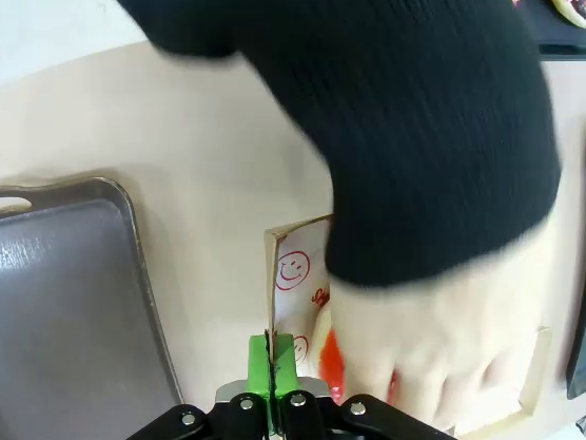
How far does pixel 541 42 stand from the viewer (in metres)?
0.317

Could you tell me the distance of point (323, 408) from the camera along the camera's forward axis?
100mm

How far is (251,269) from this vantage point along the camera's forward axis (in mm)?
327

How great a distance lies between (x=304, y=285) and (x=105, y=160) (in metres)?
0.224

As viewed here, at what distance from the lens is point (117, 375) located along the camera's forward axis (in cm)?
32.4

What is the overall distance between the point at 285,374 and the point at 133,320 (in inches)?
9.82

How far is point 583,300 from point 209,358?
46.0 centimetres

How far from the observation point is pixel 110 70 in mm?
276

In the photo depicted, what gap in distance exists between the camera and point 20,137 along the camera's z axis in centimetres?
27.2

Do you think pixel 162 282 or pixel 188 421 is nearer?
pixel 188 421

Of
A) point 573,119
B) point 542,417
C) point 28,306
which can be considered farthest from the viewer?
point 542,417

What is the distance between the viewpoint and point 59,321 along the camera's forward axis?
30.5 centimetres

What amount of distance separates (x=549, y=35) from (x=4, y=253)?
1.956ft

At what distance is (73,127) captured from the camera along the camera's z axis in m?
0.280

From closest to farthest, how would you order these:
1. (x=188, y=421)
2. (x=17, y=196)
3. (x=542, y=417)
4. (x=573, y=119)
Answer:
(x=188, y=421), (x=17, y=196), (x=573, y=119), (x=542, y=417)

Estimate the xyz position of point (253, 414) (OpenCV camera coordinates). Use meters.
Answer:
(-0.010, 0.052, 0.092)

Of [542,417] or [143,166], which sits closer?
[143,166]

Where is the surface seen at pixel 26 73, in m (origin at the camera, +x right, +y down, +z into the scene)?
(-0.233, -0.133, 0.262)

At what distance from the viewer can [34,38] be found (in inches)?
10.09

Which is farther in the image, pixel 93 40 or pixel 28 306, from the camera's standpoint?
pixel 28 306

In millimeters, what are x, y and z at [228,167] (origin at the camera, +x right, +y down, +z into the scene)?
(-53, -43, 308)

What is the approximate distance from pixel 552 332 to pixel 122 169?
1.709ft

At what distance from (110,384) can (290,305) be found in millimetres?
279
